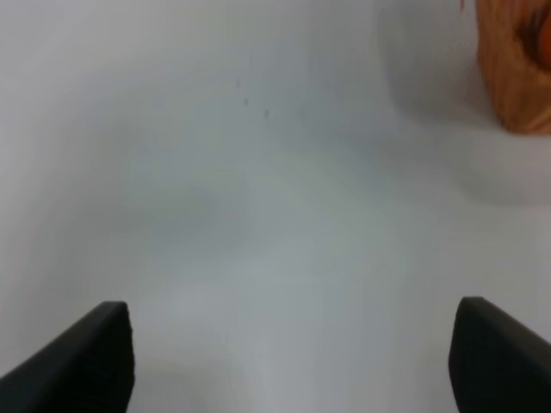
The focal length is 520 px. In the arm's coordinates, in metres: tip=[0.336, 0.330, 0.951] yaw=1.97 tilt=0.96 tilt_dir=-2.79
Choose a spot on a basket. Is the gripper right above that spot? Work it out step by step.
Basket: pixel (516, 77)
Spot straight below the gripper: below the image
Offset right in the image ≈ 0.197 m
Offset up in the image ≈ 0.267 m
Image right, in the arm's axes = (cos(yaw), sin(yaw)) = (cos(1.97), sin(1.97)) = (-0.389, 0.921)
Image up, in the arm's axes = (-sin(yaw), cos(yaw)) = (-0.921, -0.389)
Move = offset right × image right + offset up × image up = 0.197 × (-0.389, 0.921) + 0.267 × (-0.921, -0.389) = (-0.323, 0.078) m
Goal = tip + move = (0.336, 0.330) + (-0.323, 0.078) = (0.013, 0.408) m
Length of the move = √((-0.323)² + 0.078²) = 0.332 m
Lined up (within 0.02 m)? 0.332 ≥ 0.02, so no
